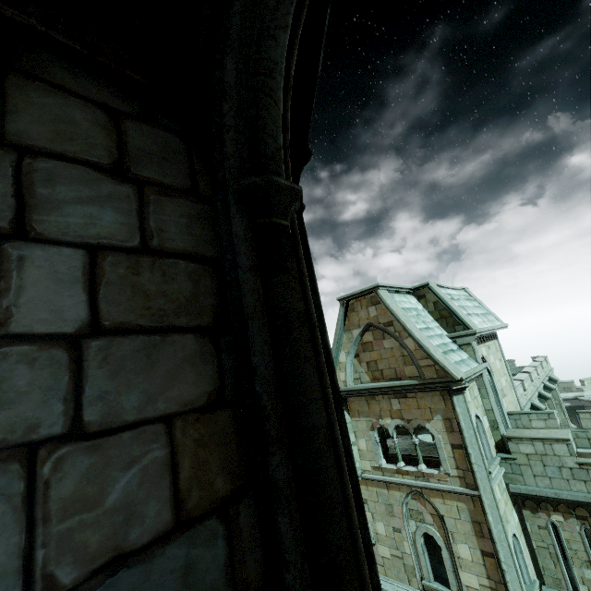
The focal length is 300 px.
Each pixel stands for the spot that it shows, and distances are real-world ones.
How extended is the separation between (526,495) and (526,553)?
2.23 meters

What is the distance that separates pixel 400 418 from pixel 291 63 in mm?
14245

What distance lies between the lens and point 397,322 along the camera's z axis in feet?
41.8

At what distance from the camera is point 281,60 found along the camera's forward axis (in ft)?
4.87

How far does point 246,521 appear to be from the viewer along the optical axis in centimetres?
108

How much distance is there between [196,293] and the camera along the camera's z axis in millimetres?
1206

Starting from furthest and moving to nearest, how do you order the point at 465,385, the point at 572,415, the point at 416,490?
the point at 572,415, the point at 416,490, the point at 465,385

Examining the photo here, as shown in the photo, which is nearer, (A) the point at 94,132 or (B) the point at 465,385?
(A) the point at 94,132

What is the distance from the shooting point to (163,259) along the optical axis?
116 centimetres

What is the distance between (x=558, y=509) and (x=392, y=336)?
8.71 meters

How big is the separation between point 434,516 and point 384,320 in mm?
8229

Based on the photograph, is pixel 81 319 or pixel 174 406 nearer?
pixel 81 319

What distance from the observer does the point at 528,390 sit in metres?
20.0

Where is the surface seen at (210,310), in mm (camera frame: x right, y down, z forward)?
(-357, 64, 1236)

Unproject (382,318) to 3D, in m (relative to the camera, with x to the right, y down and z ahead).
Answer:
(4.02, 1.04, 13.62)

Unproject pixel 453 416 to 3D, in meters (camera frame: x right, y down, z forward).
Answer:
(6.26, 4.80, 11.68)

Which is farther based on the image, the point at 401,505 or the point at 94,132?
the point at 401,505

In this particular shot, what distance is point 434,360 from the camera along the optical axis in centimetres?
1161

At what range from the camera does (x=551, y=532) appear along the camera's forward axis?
11.4 meters

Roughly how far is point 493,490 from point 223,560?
1378 cm

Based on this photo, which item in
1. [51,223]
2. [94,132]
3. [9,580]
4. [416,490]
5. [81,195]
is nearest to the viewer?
[9,580]

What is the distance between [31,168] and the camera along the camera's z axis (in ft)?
3.08

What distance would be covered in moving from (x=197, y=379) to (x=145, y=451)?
272 millimetres
